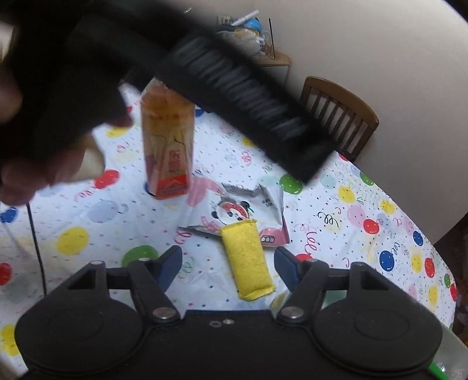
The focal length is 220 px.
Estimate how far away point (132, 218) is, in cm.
26.9
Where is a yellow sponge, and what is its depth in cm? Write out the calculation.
Position in the image: (247, 260)
Endpoints: (229, 265), (264, 255)
Apparent size = sqrt((264 - 229)**2 + (265 - 255)**2) = 36 px
Actual size ~ 4.0 cm
Depth = focal length * actual size / apparent size = 220 * 4.0 / 36 = 24.4 cm
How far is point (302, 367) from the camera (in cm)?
3.6
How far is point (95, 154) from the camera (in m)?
0.092
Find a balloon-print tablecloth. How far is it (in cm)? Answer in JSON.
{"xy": [366, 205], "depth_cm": 37.0}
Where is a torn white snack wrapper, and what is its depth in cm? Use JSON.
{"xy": [243, 213], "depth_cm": 27.5}
